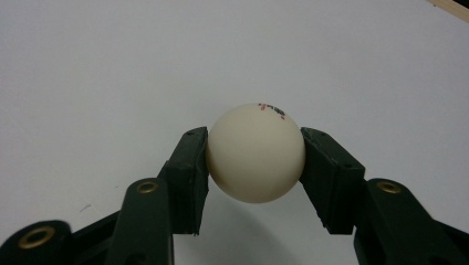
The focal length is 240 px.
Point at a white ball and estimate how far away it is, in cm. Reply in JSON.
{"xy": [256, 151], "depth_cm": 7.7}
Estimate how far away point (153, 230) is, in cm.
5.4
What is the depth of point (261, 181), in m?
0.08
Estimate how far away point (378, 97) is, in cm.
20.0
